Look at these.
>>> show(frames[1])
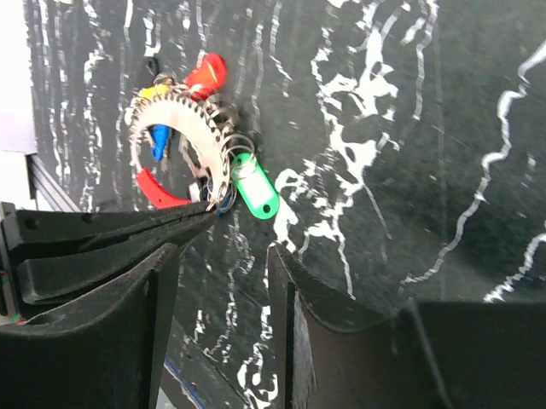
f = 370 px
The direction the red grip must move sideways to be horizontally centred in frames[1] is right.
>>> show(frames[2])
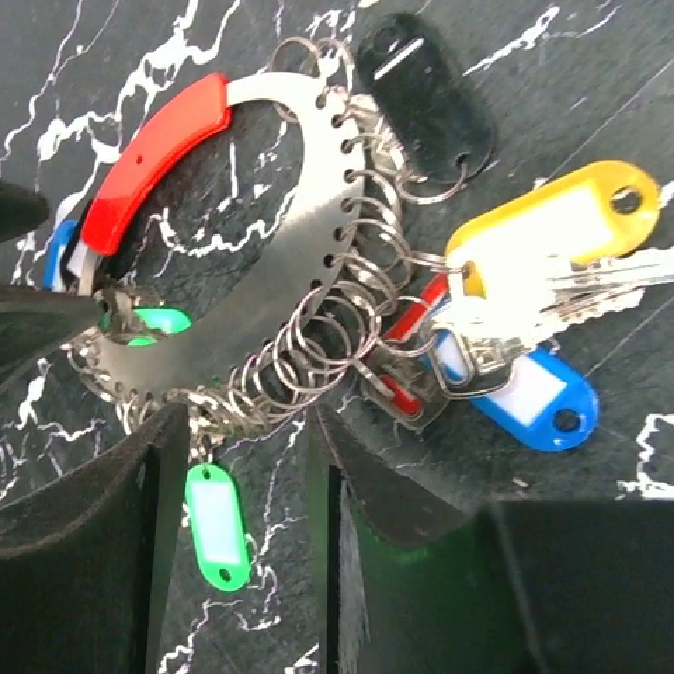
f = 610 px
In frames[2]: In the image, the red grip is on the left.
